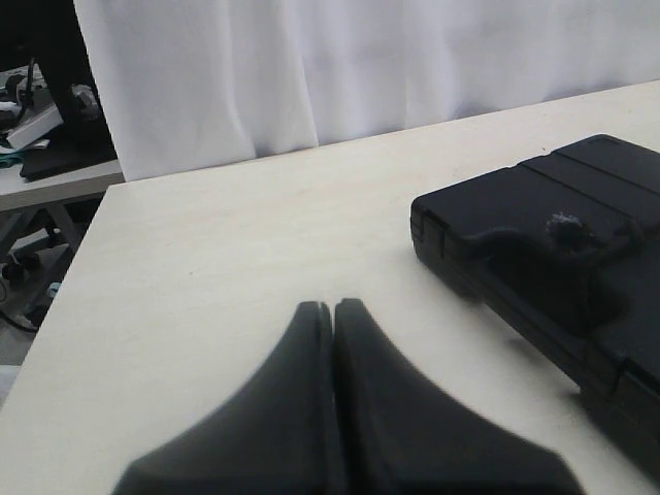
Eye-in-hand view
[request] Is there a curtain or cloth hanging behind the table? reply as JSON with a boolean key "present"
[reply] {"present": true}
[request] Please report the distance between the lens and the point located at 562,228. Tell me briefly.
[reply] It's about 33.8 centimetres away.
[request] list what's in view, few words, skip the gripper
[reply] pale tabletop, black case-like object, white curtain, background clutter
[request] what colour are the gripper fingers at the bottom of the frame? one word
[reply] black
